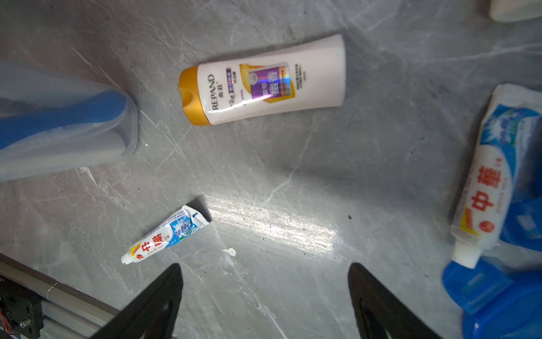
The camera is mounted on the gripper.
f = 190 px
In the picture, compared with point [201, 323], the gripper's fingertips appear higher.
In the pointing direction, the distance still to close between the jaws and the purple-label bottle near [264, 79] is 3 in.
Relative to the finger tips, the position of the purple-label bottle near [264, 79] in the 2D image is higher.
